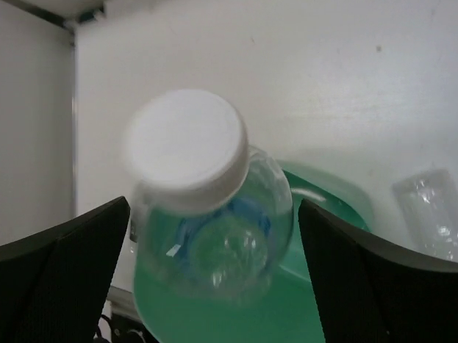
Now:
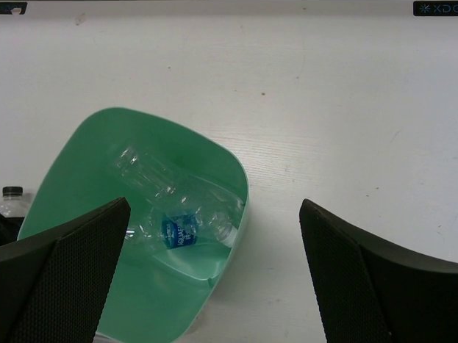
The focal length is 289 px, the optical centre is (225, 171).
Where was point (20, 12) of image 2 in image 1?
[101, 15]
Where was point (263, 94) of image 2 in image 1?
[379, 49]
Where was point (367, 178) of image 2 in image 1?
out of view
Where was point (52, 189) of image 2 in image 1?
[151, 234]
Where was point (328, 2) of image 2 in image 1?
out of view
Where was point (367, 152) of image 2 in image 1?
out of view
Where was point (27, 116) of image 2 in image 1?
[128, 121]
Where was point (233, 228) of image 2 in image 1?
hidden
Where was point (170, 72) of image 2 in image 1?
[253, 45]
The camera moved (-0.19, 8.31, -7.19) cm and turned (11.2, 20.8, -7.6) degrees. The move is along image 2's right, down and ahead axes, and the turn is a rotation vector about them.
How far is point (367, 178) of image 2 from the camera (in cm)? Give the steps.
Match in image 1: out of view, so can't triangulate
Estimated depth ≈ 50.2 cm
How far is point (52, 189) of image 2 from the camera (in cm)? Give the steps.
Match in image 1: (151, 234)
Lens distortion: small
With the camera's turn undone = (151, 234) rotated by (-11.2, -20.8, 7.6) degrees = (-5, 295)
Disparity in y = 295 - 189 = 106 px
Pixels from centre = 295 - 171 = 124 px
Depth = (focal length × move down - pixels from centre × move ahead) / disparity = (289 × 8.31 - 124 × (-7.19)) / 106 = (2401.59 - (-891.56)) / 106 = 3293.15 / 106 = 31.1 cm
